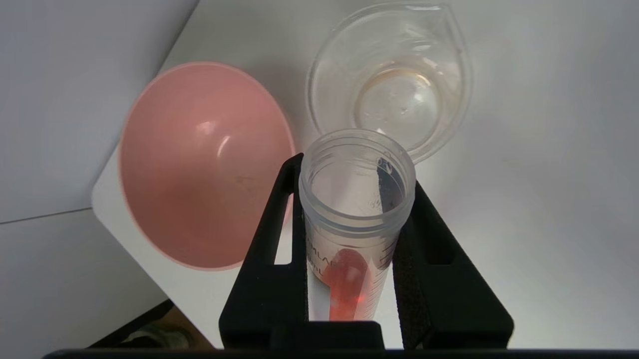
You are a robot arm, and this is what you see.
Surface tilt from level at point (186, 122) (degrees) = 55
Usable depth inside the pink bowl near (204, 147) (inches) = 2.7
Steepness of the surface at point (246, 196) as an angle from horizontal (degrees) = 10
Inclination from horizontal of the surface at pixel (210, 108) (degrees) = 57
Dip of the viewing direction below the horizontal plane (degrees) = 73
